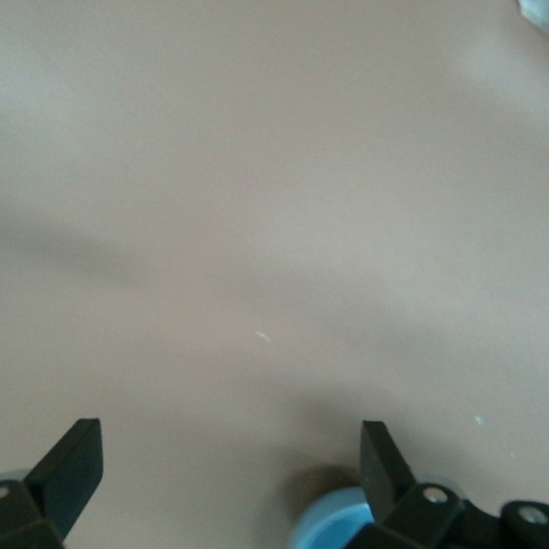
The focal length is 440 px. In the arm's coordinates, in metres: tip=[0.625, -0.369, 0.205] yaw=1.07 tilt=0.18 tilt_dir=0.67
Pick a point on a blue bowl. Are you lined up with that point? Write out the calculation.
Blue bowl: at (335, 520)
Where the gripper would land: (204, 319)
Gap right in the picture ≈ 0.102 m
Gap up in the picture ≈ -0.176 m
Picture right, in the arm's axes = (cos(yaw), sin(yaw)) = (cos(1.07), sin(1.07)) = (0.480, 0.877)
Picture up, in the arm's axes = (-sin(yaw), cos(yaw)) = (-0.877, 0.480)
Move = gap right × picture right + gap up × picture up = 0.102 × (0.480, 0.877) + (-0.176) × (-0.877, 0.480) = (0.203, 0.005) m
New position = tip + move = (0.625, -0.369) + (0.203, 0.005) = (0.828, -0.364) m
Distance to move = √(0.203² + 0.005²) = 0.203 m
Lined up (within 0.02 m)? 0.203 ≥ 0.02, so no
